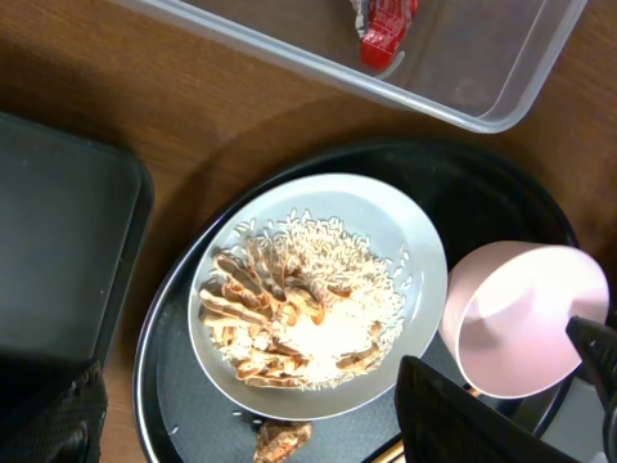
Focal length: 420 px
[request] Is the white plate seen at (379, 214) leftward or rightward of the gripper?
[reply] Right
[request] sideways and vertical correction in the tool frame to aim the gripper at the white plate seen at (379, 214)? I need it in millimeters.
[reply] Right 88 mm, down 45 mm
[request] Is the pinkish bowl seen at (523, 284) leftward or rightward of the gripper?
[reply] Right
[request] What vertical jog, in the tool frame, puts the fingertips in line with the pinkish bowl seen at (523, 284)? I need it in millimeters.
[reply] Down 113 mm
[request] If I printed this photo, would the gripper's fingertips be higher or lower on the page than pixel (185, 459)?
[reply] Higher
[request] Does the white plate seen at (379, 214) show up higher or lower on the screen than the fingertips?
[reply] Higher
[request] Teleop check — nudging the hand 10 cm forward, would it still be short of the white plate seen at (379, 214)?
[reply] Yes
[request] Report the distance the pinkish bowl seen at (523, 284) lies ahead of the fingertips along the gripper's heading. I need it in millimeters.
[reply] About 212 mm
